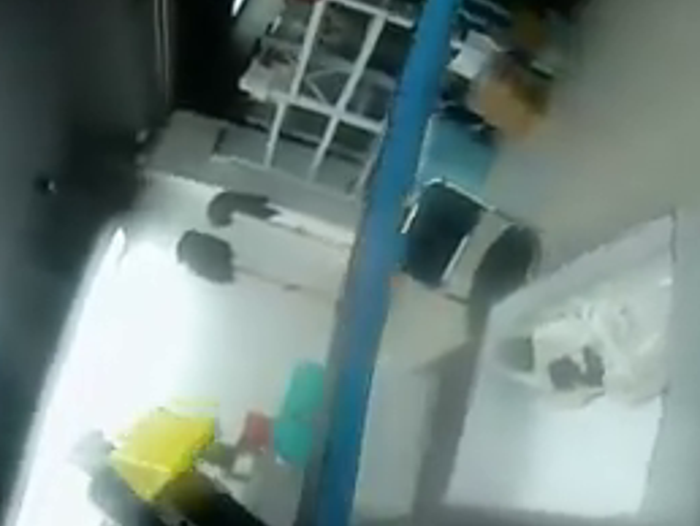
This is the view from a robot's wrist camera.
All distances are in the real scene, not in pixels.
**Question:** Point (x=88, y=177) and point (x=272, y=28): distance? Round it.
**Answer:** 2.1 metres

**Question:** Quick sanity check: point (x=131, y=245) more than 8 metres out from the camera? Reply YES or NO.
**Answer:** NO

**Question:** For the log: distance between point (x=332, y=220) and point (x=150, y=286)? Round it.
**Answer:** 1.7 metres

